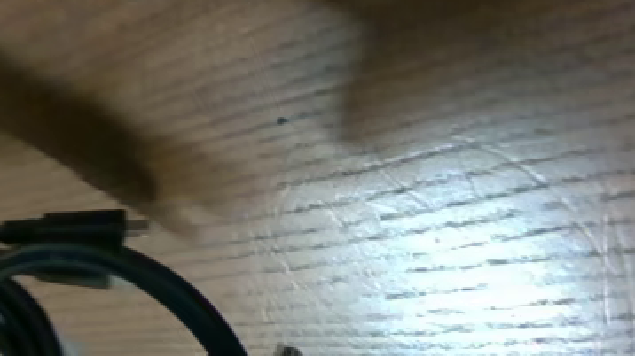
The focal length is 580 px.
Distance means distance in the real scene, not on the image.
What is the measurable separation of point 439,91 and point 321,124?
0.025 meters

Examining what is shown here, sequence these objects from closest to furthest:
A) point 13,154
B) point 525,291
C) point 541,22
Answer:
point 541,22, point 525,291, point 13,154

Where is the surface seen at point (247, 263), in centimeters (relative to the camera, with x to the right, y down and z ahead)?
(-1.8, 2.2, 14.5)

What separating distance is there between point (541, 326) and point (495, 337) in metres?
0.010

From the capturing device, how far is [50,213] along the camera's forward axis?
15.4 centimetres

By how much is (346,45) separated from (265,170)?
0.113 ft

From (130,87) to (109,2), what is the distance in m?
0.020

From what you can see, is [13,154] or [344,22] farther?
[13,154]

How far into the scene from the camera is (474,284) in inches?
5.17

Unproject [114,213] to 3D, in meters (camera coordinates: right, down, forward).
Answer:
(-0.053, 0.009, 0.145)

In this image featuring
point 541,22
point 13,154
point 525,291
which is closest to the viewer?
point 541,22

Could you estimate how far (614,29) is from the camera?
0.104 meters

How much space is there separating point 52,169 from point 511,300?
0.392 ft

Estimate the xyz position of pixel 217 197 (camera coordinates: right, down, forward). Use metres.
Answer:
(-0.025, 0.005, 0.139)

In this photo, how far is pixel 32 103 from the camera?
14.2 centimetres

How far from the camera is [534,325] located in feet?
0.432

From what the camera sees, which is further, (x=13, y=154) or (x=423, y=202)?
(x=13, y=154)

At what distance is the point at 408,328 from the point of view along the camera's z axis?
14.1 centimetres

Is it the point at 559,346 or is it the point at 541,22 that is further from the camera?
the point at 559,346

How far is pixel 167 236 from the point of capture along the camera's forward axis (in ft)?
0.488

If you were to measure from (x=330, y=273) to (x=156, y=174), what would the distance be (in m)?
0.050

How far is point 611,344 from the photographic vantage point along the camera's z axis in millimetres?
129

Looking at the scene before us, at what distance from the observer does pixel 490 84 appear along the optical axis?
0.113 meters
